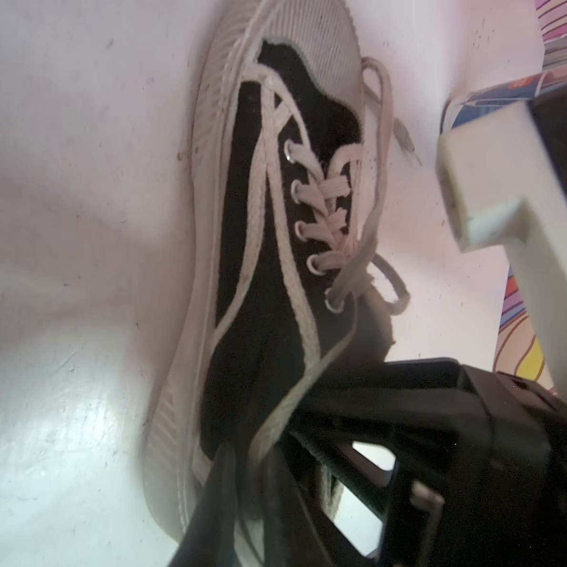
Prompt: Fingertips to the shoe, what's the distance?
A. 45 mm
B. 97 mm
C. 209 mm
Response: A.

